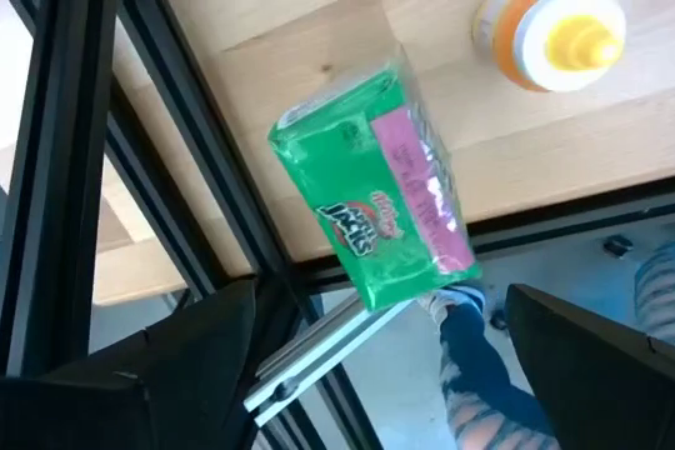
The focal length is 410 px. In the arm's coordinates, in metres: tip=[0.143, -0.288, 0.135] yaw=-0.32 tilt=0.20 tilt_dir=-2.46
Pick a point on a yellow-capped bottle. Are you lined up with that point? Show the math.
Yellow-capped bottle: pixel (551, 40)
Going straight down, the gripper lands at: (380, 256)
Gap right in the picture ≈ 0.045 m
Gap up in the picture ≈ 0.061 m
Picture right, in the arm's axes = (cos(yaw), sin(yaw)) = (cos(-0.32), sin(-0.32)) = (0.949, -0.315)
Picture up, in the arm's axes = (-sin(yaw), cos(yaw)) = (0.315, 0.949)
Move = gap right × picture right + gap up × picture up = 0.045 × (0.949, -0.315) + 0.061 × (0.315, 0.949) = (0.062, 0.044) m
Target = tip + move = (0.143, -0.288) + (0.062, 0.044) = (0.205, -0.244) m
Length of the move = √(0.062² + 0.044²) = 0.076 m
Lined up (within 0.02 m)? 0.076 ≥ 0.02, so no
